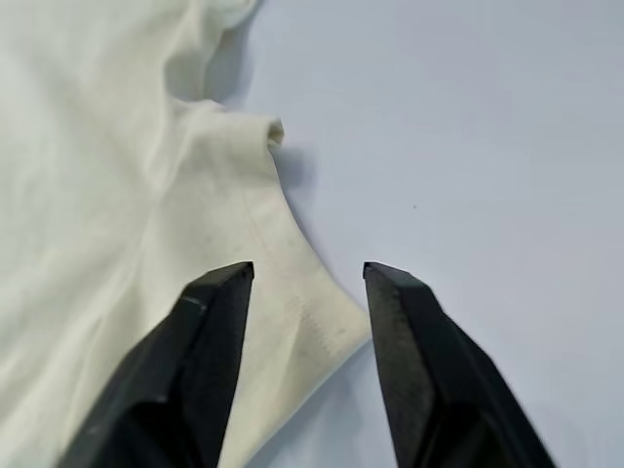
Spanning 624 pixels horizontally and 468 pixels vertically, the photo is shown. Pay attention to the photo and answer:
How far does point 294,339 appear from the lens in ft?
0.360

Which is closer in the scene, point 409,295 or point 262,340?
point 409,295

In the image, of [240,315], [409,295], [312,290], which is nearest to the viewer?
[409,295]

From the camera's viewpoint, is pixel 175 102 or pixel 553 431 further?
pixel 175 102

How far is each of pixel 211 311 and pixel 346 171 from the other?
0.321 feet

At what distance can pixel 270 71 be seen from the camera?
0.163 metres

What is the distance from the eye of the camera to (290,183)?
0.450 ft

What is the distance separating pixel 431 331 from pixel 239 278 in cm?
5.3

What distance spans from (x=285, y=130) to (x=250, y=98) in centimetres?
2.8

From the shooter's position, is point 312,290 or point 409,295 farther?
point 312,290

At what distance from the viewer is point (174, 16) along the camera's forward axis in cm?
17.9

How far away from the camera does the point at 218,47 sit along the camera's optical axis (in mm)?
170

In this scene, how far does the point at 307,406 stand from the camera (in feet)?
0.335

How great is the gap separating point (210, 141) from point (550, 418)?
0.164 m

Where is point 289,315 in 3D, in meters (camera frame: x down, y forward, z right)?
(0.025, 0.113, -0.008)

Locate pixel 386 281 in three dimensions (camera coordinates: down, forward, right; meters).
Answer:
(0.008, 0.077, 0.020)

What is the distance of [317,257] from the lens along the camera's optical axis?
0.401 feet

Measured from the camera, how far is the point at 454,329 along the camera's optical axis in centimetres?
6.2

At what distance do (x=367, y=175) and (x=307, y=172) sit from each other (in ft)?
0.092

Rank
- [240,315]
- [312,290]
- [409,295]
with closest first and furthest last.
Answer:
[409,295] < [240,315] < [312,290]

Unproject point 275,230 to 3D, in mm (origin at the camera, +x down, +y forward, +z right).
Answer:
(-9, 127, -15)

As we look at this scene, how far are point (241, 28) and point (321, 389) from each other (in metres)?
0.199

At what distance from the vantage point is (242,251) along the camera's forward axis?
0.406 feet
